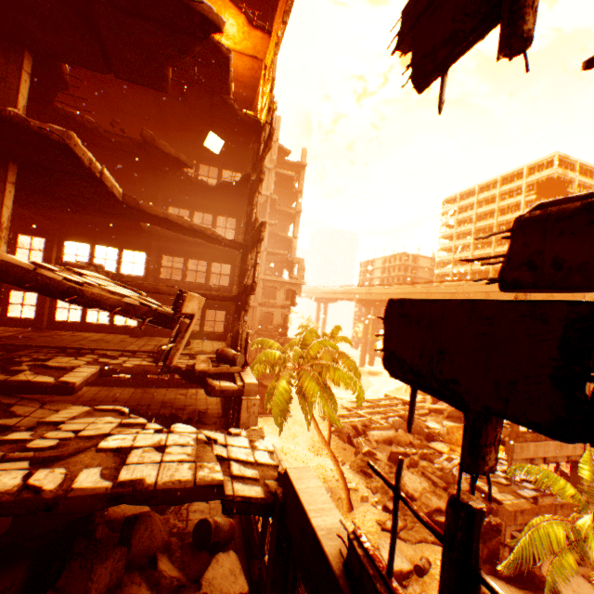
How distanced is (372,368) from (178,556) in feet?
248

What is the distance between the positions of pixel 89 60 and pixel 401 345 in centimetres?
1088

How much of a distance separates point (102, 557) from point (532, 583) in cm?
1862

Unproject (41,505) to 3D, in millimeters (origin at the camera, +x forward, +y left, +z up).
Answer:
(3988, 3434, -2798)

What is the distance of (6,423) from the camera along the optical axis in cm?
662

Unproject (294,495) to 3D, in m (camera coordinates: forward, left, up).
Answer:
(4.36, 0.03, -2.91)

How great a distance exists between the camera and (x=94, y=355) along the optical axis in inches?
456

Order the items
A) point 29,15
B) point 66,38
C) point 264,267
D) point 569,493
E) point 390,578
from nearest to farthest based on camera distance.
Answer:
1. point 390,578
2. point 29,15
3. point 66,38
4. point 569,493
5. point 264,267

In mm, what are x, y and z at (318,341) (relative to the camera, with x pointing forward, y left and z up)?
(19000, -1395, -2820)

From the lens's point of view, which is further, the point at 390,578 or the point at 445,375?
the point at 390,578

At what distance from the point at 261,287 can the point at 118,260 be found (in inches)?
677

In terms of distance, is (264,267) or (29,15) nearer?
(29,15)

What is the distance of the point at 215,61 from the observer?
1074cm

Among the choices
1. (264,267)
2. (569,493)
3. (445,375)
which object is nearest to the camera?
(445,375)

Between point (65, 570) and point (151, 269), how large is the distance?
15.2m

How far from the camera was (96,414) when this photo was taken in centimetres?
782

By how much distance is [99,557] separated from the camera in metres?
4.53

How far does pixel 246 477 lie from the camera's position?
537 centimetres

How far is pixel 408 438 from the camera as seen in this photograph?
27688 mm

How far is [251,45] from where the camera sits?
14.0 metres

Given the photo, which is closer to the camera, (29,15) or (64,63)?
(29,15)

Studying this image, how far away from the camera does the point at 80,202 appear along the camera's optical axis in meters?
11.1

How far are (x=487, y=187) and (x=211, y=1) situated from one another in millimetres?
66237
